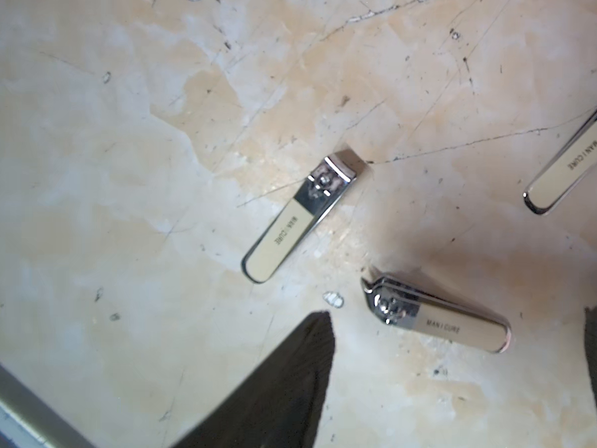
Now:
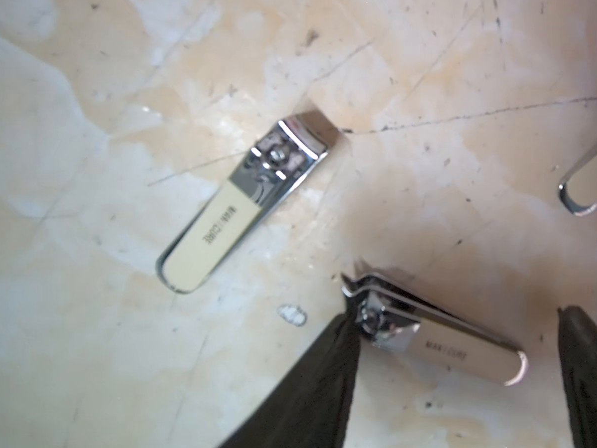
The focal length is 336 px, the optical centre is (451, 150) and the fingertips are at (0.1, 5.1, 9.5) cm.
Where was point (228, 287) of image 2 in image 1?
[288, 279]
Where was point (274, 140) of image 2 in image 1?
[322, 169]
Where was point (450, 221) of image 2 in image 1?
[445, 224]
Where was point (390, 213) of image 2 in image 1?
[401, 220]
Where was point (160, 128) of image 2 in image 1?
[246, 167]
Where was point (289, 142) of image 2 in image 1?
[331, 171]
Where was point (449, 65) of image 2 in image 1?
[438, 112]
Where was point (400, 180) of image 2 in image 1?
[408, 195]
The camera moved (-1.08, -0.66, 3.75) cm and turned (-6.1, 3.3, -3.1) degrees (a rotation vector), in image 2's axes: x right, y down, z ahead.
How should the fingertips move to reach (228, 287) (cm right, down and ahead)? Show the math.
In image 1: (288, 279)
Lens distortion: small
Without the rotation = (288, 279) rotated by (6.1, -3.3, 3.1) degrees = (263, 233)
Shift in y = 233 - 287 = -54 px
Pixels from centre = 233 - 150 = 83 px
Depth = (focal length × move down - pixels from centre × move ahead) / shift = (336 × (-0.66) - 83 × 3.75) / (-54) = (-221.76 - 311.25) / (-54) = -533.01 / (-54) = 9.9 cm
Right of the camera ≈ -6.6 cm
Down from the camera ≈ 3.8 cm
From the fingertips = (right, down, depth) - fingertips = (-6.6, 3.8, 9.9) - (0.1, 5.1, 9.5) = (-6.7, -1.3, 0.4) cm
Between the fingers? no
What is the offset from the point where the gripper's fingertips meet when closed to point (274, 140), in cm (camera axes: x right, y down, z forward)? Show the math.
In image 1: (322, 169)
Lens distortion: small
Without the rotation = (322, 169) rotated by (6.1, -3.3, 3.1) degrees = (299, 126)
Shift in x = 299 - 274 = 25 px
Pixels from centre = 299 - 451 = -152 px
Depth = (focal length × move right - pixels from centre × move ahead) / shift = (336 × (-1.08) - (-152) × 3.75) / 25 = (-362.88 - (-570)) / 25 = 207.12 / 25 = 8.3 cm
Right of the camera = (x - centre x) × depth / focal length = (274 - 451) × 8.3 / 336 = -4.4 cm
Down from the camera = (y - centre y) × depth / focal length = (140 - 150) × 8.3 / 336 = -0.2 cm
From the fingertips = (right, down, depth) - fingertips = (-4.4, -0.2, 8.3) - (0.1, 5.1, 9.5) = (-4.5, -5.3, -1.2) cm
Between the fingers? no
